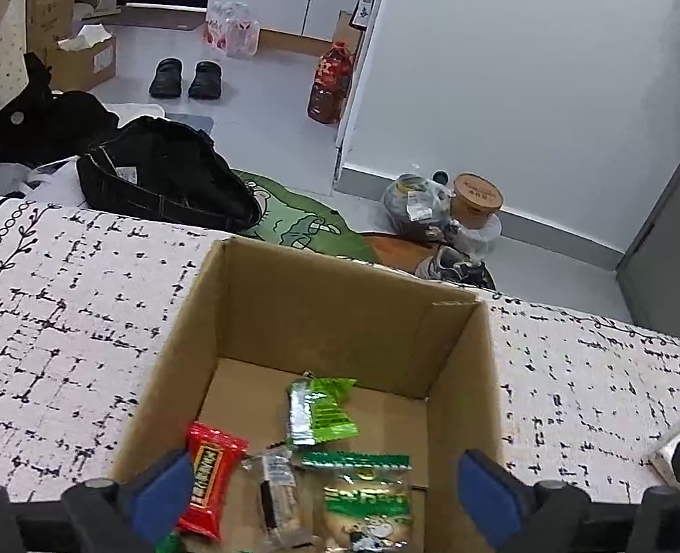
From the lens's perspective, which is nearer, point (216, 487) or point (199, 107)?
point (216, 487)

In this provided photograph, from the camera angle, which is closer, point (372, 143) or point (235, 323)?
point (235, 323)

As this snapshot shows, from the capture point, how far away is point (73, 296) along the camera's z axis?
345 mm

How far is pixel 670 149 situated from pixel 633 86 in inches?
8.97

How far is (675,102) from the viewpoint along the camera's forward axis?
111.0cm

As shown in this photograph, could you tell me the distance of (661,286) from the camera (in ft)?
4.038

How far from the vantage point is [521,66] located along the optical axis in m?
1.149

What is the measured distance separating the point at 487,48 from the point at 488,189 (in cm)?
36.4

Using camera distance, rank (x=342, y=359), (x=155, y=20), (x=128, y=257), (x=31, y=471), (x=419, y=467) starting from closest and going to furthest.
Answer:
(x=31, y=471)
(x=419, y=467)
(x=342, y=359)
(x=128, y=257)
(x=155, y=20)

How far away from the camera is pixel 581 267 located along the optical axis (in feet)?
4.702

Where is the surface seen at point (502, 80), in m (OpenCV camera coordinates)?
(0.407, -0.501, 1.182)

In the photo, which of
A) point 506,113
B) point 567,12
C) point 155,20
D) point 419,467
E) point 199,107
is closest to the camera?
point 419,467

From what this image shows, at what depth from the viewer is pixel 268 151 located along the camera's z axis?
4.874ft

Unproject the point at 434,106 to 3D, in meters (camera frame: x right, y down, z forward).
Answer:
(0.241, -0.441, 1.256)

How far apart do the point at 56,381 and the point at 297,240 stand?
91.8 centimetres

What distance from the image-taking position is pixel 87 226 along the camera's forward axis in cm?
39.5

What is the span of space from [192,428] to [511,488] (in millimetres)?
214

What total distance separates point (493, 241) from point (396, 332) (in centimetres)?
105.9

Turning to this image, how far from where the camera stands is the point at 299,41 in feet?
7.309

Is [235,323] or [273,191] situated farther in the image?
[273,191]

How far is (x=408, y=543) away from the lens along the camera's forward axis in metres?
0.235

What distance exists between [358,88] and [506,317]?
998mm

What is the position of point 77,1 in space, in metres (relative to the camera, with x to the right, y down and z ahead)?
(-1.480, -1.643, 2.372)
